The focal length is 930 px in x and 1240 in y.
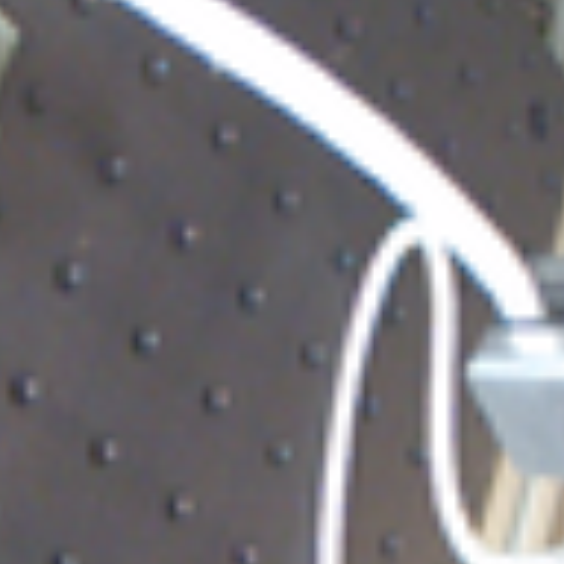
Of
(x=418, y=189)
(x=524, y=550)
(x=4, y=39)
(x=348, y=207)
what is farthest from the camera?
(x=524, y=550)

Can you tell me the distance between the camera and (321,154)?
0.275 m

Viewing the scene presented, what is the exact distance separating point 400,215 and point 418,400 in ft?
0.148

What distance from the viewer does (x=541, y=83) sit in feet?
1.107

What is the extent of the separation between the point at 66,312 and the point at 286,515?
0.080 m

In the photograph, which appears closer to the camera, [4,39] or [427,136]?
[4,39]

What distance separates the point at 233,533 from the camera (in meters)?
0.253

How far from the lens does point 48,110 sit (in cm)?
22.7

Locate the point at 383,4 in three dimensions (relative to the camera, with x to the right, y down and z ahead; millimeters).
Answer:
(32, -67, 293)

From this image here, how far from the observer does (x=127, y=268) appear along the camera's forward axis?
23.8cm

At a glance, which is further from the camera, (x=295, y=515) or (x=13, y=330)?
(x=295, y=515)

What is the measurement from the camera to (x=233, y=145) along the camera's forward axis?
0.846 feet

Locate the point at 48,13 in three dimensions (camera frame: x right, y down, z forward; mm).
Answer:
(-59, -52, 228)

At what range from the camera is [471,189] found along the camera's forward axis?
0.312 metres

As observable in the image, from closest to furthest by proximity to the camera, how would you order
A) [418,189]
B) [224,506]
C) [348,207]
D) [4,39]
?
1. [418,189]
2. [4,39]
3. [224,506]
4. [348,207]

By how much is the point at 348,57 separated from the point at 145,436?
10.9 centimetres

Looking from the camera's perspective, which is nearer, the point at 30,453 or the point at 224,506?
the point at 30,453

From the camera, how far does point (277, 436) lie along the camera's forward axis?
10.34 inches

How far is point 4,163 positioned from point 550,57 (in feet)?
0.703

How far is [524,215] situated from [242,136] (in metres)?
0.120

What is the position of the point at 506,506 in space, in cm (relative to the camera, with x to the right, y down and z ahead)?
(8.1, 6.0, 32.1)

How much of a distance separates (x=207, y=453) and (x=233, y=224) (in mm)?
48

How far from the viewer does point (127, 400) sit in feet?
0.776
